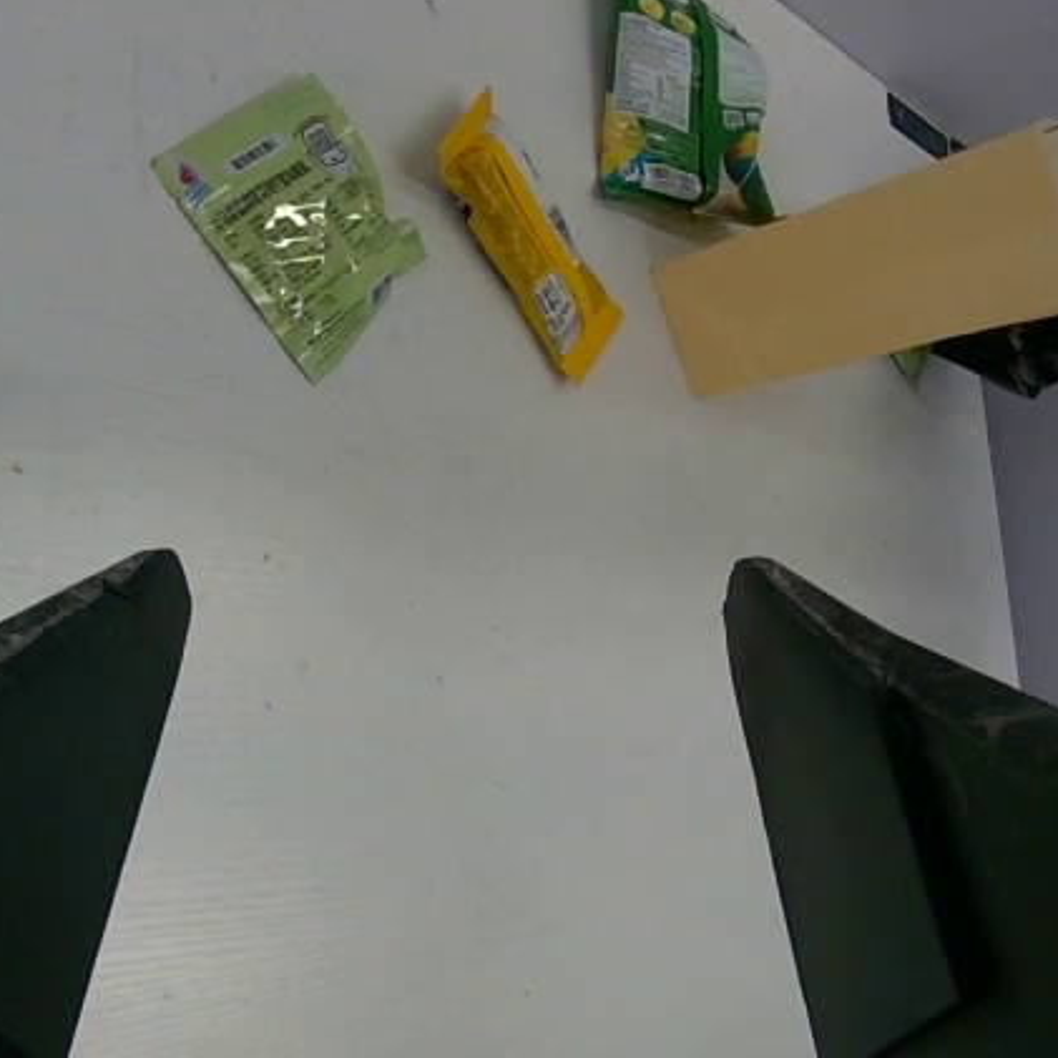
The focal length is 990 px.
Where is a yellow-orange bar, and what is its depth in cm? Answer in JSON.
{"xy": [526, 265], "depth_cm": 47.2}
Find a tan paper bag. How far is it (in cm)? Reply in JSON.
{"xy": [905, 260], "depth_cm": 46.3}
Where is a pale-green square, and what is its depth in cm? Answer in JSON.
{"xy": [287, 222], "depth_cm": 40.1}
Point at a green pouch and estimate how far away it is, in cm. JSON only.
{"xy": [684, 86], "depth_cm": 56.8}
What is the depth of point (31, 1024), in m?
0.10
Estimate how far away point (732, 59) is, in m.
0.59
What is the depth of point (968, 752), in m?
0.07
